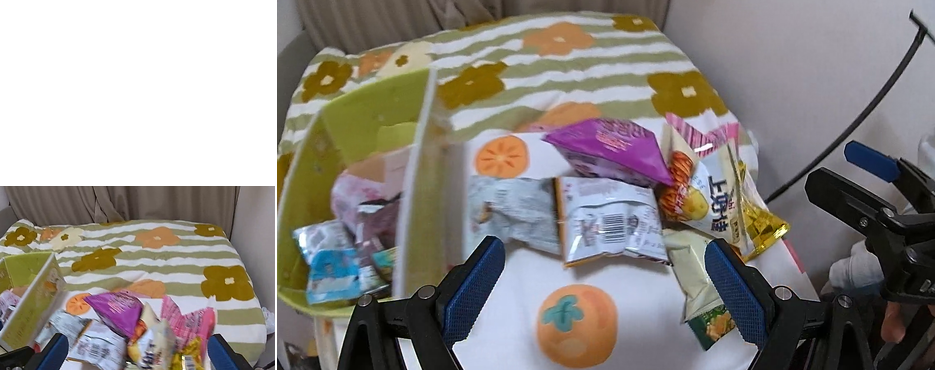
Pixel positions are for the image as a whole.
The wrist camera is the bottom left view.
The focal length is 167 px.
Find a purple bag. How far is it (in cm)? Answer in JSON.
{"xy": [120, 309], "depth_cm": 32.0}
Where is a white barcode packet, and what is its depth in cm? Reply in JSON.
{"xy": [101, 350], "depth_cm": 27.5}
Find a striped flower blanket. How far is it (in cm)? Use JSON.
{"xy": [149, 255], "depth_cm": 90.5}
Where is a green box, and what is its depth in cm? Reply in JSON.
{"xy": [28, 320], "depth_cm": 32.1}
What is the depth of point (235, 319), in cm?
53.8
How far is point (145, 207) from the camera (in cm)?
124.5
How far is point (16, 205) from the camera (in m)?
1.218
